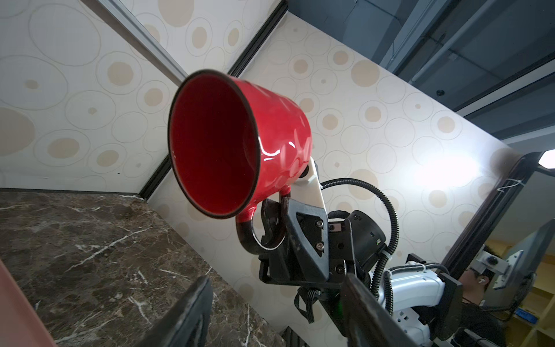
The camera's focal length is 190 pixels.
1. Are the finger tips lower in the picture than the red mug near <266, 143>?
Yes.
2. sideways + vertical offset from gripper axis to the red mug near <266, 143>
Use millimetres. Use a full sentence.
Aligning the claw with the red mug near <266, 143> in the gripper frame takes 3 mm left and 53 mm up.
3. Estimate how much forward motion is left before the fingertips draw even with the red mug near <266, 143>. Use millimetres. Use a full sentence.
The forward offset of the red mug near <266, 143> from the gripper's fingertips along the approach axis is 42 mm.
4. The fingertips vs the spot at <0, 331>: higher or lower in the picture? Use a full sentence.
The fingertips are higher in the picture.
